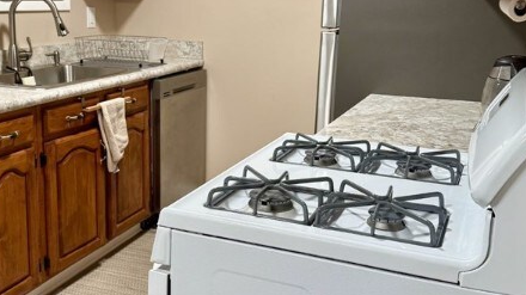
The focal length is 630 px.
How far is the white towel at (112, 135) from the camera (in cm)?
310.7
